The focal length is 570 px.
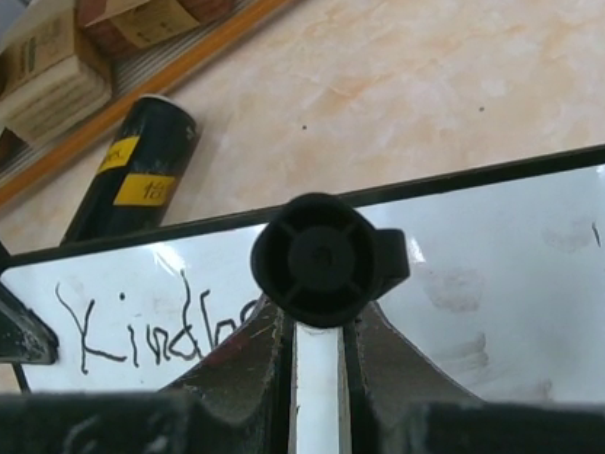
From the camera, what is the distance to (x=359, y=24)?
0.47 metres

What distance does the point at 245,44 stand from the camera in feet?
1.75

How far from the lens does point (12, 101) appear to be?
0.55 meters

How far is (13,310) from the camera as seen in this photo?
0.27 meters

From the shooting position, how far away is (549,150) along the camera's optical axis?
340mm

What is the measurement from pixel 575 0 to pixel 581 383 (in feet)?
0.99

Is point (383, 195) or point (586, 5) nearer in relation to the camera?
point (383, 195)

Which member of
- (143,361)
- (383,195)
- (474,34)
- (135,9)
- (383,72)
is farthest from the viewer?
(135,9)

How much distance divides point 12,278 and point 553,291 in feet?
0.79

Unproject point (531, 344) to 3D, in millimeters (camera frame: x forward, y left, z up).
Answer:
(189, -78, -40)

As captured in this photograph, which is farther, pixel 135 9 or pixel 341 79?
pixel 135 9

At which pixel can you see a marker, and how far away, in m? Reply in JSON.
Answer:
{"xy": [327, 259], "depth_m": 0.081}

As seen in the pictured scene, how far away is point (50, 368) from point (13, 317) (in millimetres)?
30

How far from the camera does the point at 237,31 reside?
516 mm

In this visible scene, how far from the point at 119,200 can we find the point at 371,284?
389mm

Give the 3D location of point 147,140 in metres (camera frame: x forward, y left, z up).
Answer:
(0.454, 0.121, 0.069)

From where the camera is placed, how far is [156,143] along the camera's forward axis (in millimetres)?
458

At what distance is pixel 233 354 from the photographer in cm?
9.6
